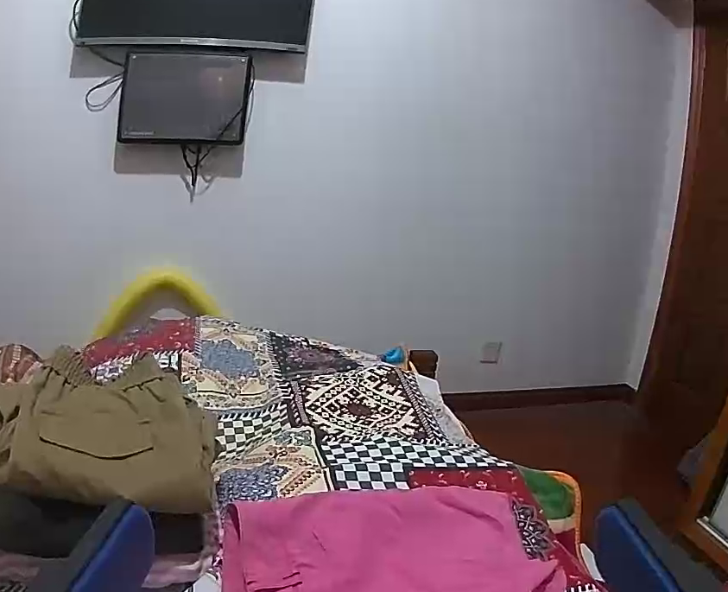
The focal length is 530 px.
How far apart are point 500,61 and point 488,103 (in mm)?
177

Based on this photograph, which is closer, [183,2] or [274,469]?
[274,469]

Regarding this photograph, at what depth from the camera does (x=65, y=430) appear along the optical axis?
0.436 metres

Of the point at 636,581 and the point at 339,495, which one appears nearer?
the point at 636,581

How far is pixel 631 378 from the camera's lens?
7.944 ft

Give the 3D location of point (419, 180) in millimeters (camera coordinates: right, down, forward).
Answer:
(194, -413, 1847)

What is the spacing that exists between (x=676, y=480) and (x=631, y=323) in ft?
2.926

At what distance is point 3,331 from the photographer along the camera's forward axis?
150.3 centimetres

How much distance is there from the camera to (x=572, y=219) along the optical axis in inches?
82.58

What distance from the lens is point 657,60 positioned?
6.669ft

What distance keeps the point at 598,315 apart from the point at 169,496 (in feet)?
7.376

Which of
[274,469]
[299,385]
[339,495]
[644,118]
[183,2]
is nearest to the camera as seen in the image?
[339,495]

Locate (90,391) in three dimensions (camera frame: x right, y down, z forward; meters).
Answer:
(-0.290, 0.094, 0.501)

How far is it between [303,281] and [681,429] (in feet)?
5.787

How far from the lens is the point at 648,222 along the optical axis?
2.237m

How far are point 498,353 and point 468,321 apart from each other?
8.86 inches

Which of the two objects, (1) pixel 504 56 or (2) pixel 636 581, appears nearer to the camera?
(2) pixel 636 581

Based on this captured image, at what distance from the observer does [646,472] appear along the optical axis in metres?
1.759

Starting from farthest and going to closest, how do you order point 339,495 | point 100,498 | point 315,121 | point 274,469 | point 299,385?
1. point 315,121
2. point 299,385
3. point 274,469
4. point 339,495
5. point 100,498

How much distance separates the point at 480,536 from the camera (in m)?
0.492

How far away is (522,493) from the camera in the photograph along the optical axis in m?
0.612

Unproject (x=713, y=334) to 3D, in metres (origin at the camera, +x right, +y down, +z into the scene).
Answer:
(1.486, 0.127, 1.900)

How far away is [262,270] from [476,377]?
0.998 meters
